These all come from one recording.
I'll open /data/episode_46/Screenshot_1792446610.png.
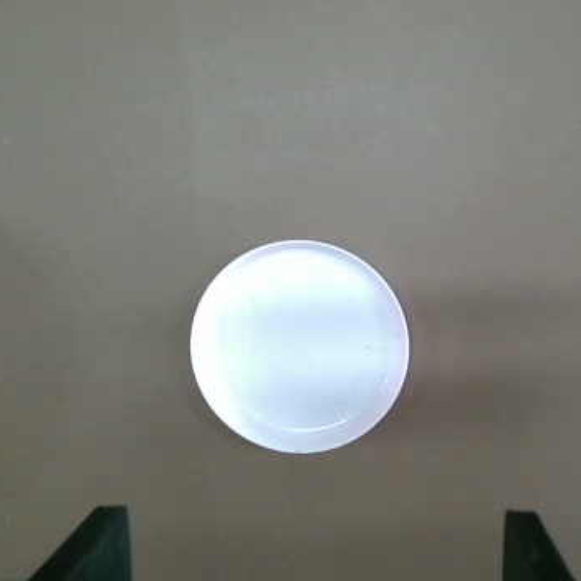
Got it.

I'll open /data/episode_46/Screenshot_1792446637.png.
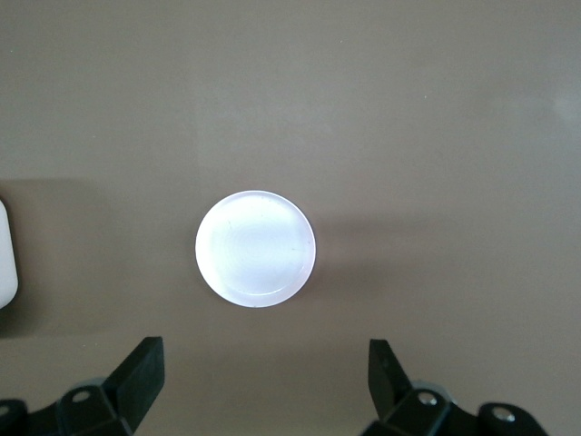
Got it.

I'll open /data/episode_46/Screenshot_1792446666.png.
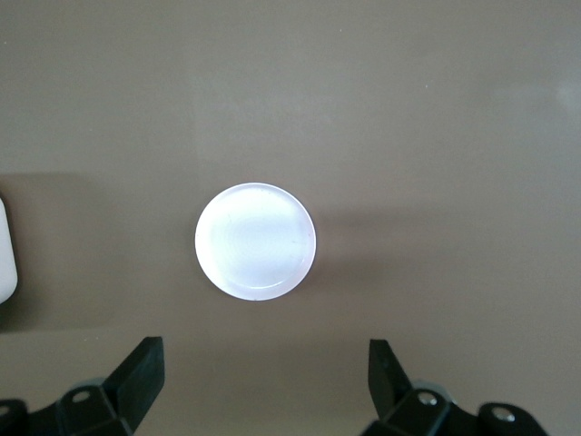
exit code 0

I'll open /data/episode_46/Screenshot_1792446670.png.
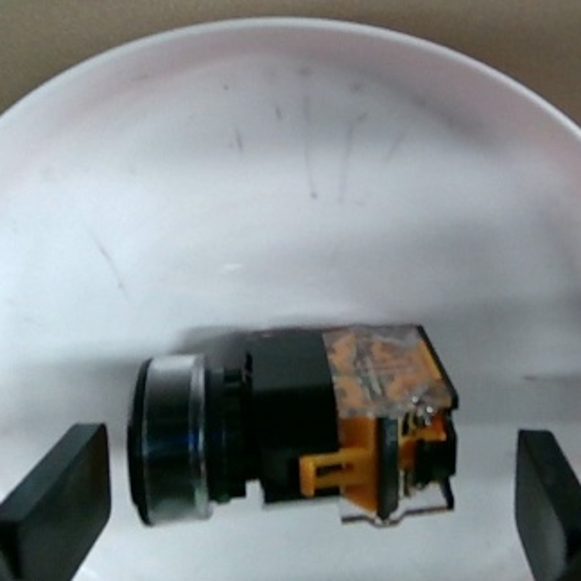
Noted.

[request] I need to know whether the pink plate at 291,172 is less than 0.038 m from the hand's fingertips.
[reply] no
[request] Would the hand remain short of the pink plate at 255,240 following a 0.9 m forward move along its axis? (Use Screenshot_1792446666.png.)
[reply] no
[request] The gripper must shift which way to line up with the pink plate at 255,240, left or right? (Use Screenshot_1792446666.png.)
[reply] left
